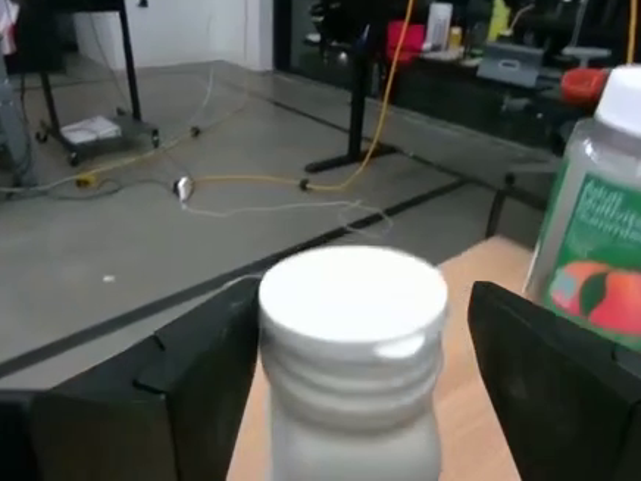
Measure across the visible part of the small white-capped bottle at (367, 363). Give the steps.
Physical size ≈ 3.6 cm
Edges: (260, 363), (441, 363)
Apparent size = 441 − 260 = 181 px
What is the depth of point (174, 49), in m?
4.042
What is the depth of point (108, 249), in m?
1.737
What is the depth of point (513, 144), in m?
3.188
